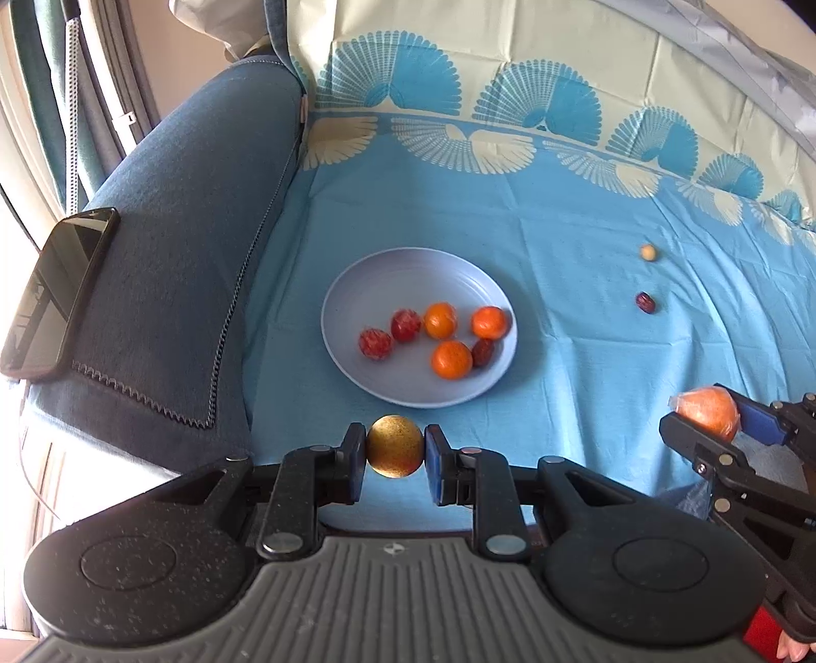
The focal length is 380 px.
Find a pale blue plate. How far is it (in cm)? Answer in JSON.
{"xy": [403, 271], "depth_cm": 43.2}
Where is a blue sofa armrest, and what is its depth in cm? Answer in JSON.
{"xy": [169, 245], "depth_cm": 27.5}
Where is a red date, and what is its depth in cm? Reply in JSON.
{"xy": [645, 302], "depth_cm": 42.4}
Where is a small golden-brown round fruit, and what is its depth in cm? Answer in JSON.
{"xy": [396, 445], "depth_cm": 13.2}
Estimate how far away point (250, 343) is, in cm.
36.9
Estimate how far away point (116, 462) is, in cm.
22.7
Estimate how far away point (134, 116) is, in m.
0.532
